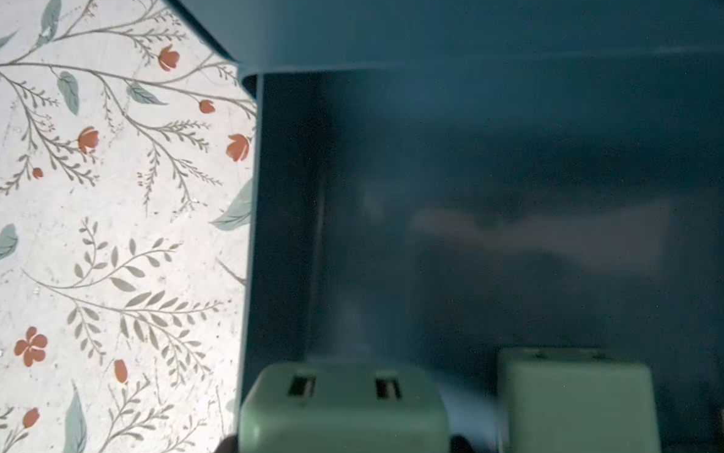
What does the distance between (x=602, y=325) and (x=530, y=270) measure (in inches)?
1.16

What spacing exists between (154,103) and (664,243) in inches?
8.46

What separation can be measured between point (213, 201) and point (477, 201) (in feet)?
0.364

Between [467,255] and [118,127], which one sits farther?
[118,127]

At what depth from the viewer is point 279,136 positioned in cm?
12.3

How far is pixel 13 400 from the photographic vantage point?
18.4 centimetres

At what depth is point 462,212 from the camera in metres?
0.156

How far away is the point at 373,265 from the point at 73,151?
0.507 ft

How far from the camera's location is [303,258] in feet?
0.498

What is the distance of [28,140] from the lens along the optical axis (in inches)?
7.84

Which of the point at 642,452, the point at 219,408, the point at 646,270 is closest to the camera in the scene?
the point at 642,452

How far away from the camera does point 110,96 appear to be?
194 millimetres

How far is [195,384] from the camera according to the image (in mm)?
171

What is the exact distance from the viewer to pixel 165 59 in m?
0.192

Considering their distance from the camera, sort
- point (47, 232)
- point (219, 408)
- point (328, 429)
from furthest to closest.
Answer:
point (47, 232)
point (219, 408)
point (328, 429)

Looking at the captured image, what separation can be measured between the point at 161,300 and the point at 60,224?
0.064m

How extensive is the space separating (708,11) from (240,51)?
8.4 centimetres

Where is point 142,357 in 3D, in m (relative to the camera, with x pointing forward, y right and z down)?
(0.177, -0.095, 0.053)

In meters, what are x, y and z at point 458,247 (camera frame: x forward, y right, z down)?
(0.155, 0.036, 0.007)

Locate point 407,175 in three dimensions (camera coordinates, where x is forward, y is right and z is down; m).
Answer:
(0.160, 0.017, -0.018)

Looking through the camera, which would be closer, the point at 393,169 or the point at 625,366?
the point at 625,366

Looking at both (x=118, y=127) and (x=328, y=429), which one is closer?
(x=328, y=429)

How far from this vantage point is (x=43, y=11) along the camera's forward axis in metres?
0.207
